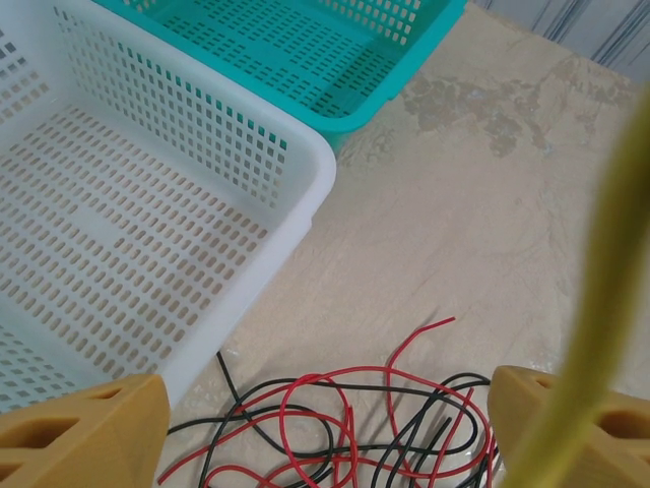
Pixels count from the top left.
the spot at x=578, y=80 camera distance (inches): 19.1
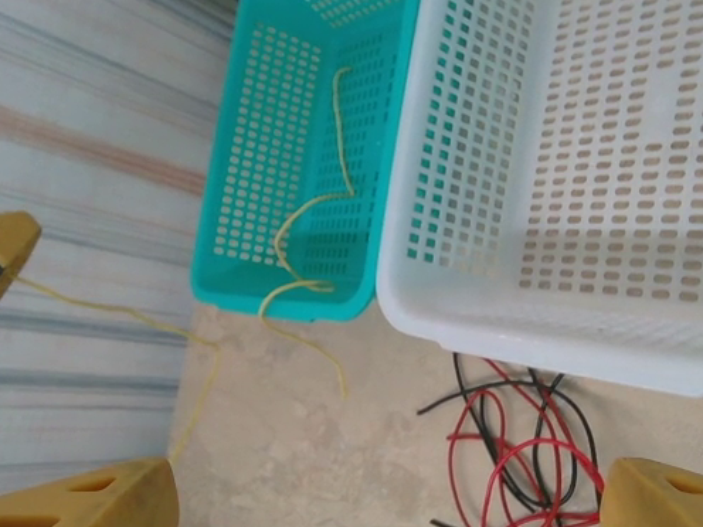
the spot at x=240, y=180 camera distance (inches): 23.1
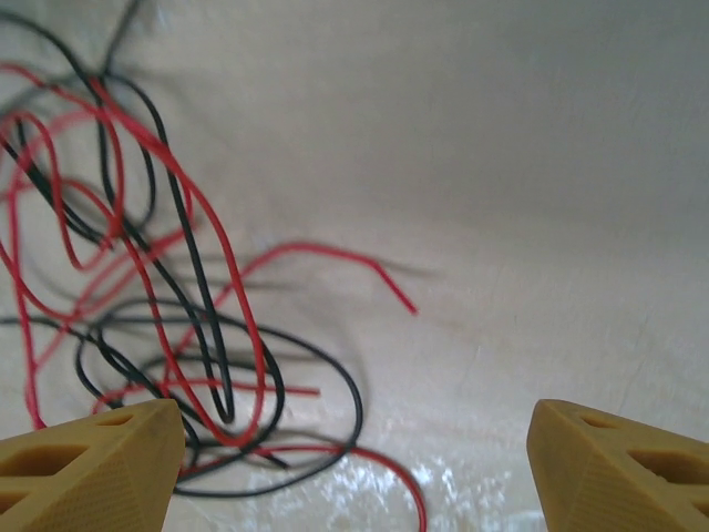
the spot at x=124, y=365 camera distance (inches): 8.5
